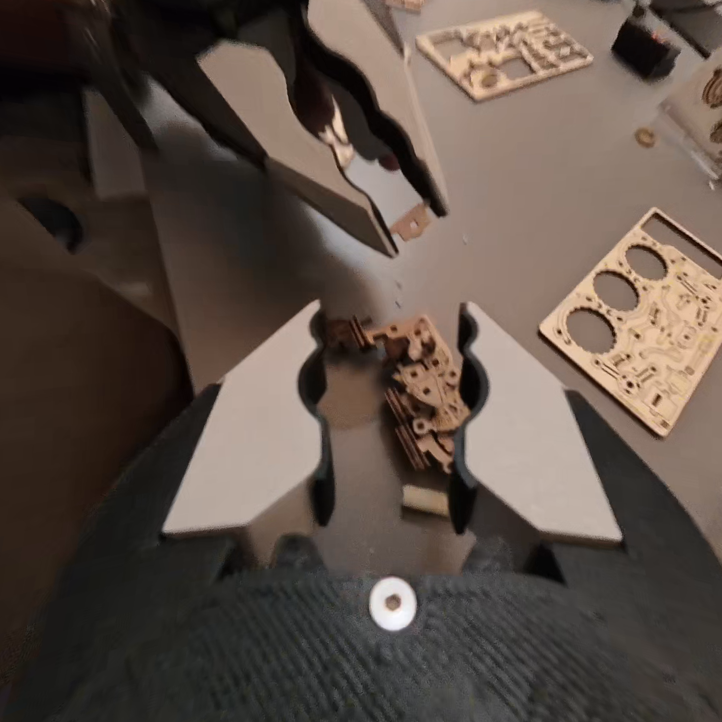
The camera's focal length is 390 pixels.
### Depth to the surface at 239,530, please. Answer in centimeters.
I'd say 6.6 centimeters.

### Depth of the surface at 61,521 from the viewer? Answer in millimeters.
About 142 millimeters from the camera.

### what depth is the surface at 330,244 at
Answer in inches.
Roughly 9.5 inches.

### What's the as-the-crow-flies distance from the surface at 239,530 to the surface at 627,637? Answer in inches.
Roughly 2.2 inches.

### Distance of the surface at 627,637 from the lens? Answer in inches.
Roughly 1.8 inches from the viewpoint.

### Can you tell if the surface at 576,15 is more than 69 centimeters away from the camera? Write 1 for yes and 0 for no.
0

